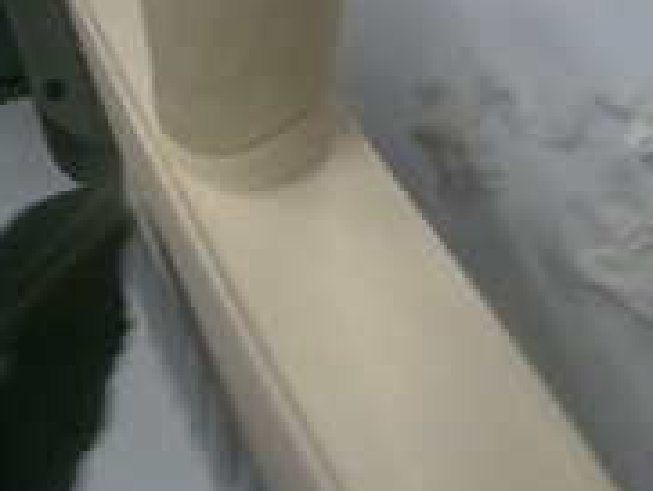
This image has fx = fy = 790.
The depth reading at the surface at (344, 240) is 8.5 cm.
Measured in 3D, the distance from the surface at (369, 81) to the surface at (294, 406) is 21.7 cm.
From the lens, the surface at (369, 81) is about 27.8 cm away.
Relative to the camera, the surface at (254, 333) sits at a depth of 7.8 cm.
